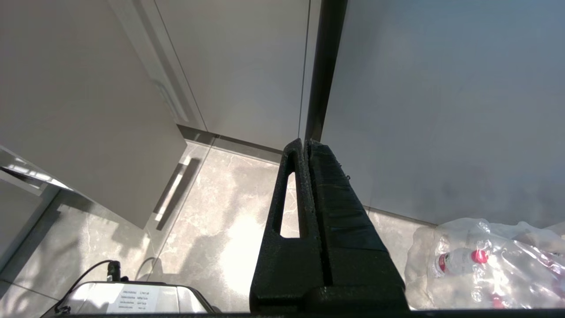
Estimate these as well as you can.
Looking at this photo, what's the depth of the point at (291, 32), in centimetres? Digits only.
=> 52.1
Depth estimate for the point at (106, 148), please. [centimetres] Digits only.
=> 57.8
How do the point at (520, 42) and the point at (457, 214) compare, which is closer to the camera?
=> point at (520, 42)
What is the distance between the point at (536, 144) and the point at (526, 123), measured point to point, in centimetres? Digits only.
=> 5.8
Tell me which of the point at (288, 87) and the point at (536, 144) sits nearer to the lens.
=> point at (536, 144)
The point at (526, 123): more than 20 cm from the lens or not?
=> Yes.
